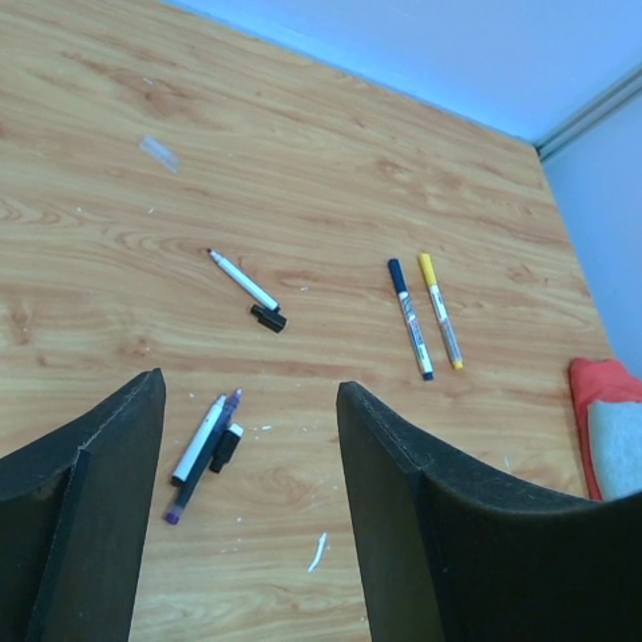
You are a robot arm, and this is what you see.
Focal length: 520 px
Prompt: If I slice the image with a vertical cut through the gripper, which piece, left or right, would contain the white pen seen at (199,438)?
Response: left

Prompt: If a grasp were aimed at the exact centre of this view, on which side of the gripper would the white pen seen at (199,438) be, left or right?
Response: left

